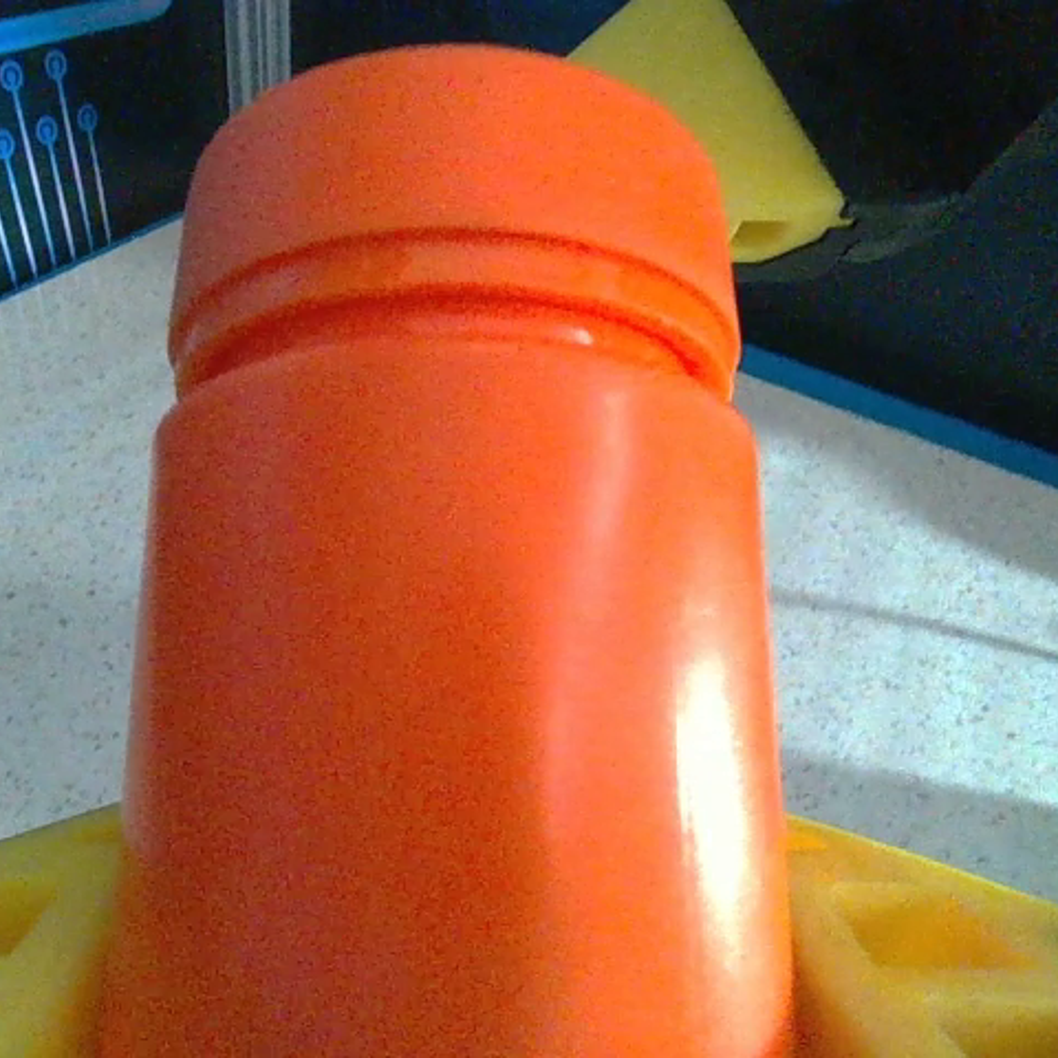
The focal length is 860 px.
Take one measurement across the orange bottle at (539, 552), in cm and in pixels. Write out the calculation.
True size: about 4.5 cm
Edges: (148, 552), (763, 552)
Apparent size = 763 - 148 = 615 px
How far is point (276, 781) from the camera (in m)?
0.051
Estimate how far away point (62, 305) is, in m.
0.591
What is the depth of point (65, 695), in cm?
36.6
